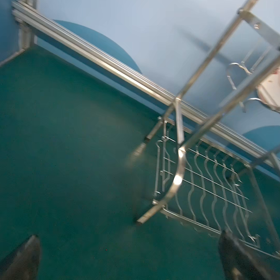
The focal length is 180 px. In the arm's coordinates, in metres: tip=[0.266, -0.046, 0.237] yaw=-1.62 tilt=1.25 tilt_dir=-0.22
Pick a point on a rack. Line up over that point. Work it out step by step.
Rack: pixel (179, 167)
Where the gripper would land: (53, 279)
Gap right in the image ≈ 0.121 m
Gap up in the image ≈ 0.116 m
Image right, in the arm's axes = (cos(yaw), sin(yaw)) = (cos(-1.62), sin(-1.62)) = (-0.049, -0.999)
Image up, in the arm's axes = (-sin(yaw), cos(yaw)) = (0.999, -0.049)
Move = gap right × image right + gap up × image up = 0.121 × (-0.049, -0.999) + 0.116 × (0.999, -0.049) = (0.110, -0.127) m
New position = tip + move = (0.266, -0.046) + (0.110, -0.127) = (0.376, -0.173) m
Distance to move = √(0.110² + (-0.127)²) = 0.168 m
Lined up before the move (within 0.02 m)? 0.168 ≥ 0.02, so no
